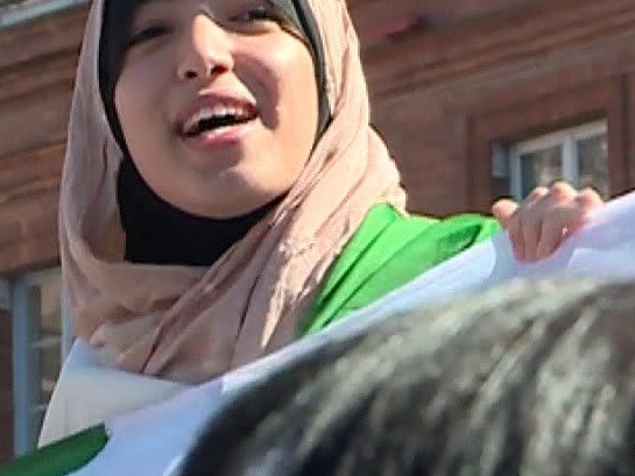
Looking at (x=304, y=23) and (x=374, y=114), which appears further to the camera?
(x=374, y=114)

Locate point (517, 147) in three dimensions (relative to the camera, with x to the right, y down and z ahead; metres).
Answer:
(1.12, -0.51, 32.23)

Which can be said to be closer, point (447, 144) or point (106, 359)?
point (106, 359)

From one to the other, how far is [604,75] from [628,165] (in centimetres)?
65

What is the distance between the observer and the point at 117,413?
222 inches

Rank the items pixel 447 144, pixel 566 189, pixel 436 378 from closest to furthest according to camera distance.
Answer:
pixel 436 378
pixel 566 189
pixel 447 144

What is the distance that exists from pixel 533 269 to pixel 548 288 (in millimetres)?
2635

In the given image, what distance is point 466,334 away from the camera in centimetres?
226

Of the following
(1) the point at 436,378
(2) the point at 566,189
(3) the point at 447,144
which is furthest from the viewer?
(3) the point at 447,144

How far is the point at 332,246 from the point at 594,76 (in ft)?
85.2

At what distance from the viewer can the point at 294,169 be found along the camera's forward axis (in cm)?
541

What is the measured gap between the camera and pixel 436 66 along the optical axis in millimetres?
32312

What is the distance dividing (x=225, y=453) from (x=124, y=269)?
3141 millimetres

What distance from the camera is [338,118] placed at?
5493 millimetres

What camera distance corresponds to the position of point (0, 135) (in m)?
35.8

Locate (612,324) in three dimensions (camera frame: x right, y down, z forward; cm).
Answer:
(11, 3, 222)

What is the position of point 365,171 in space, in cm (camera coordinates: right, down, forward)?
(5, -6, 550)

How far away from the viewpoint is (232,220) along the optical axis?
17.7 ft

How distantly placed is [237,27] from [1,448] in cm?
3043

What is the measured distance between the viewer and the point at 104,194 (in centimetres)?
561

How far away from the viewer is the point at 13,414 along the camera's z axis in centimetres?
3606

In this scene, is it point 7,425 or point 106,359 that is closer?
point 106,359

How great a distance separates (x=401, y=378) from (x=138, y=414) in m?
3.31
